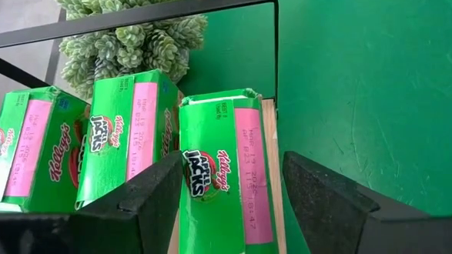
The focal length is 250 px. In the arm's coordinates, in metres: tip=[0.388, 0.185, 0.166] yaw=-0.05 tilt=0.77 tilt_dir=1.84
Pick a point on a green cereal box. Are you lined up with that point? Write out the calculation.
Green cereal box: at (226, 208)
Where the gripper would land if lowered vertically: (233, 161)
Error right in the picture: about -0.001 m
Error up in the picture: about -0.019 m
Picture right, in the arm's axes = (cos(yaw), sin(yaw)) = (cos(-0.05), sin(-0.05)) = (0.999, -0.050)
Picture up, in the arm's axes = (-sin(yaw), cos(yaw)) = (0.050, 0.999)
Move = error right * picture right + error up * picture up = -0.001 * (0.999, -0.050) + (-0.019) * (0.050, 0.999) = (-0.002, -0.019) m
Target = tip + move = (0.388, 0.185) + (-0.002, -0.019) = (0.386, 0.166) m
Distance to move = sqrt((-0.002)^2 + (-0.019)^2) = 0.019 m
Lined up (within 0.02 m)? 0.019 < 0.02, so yes
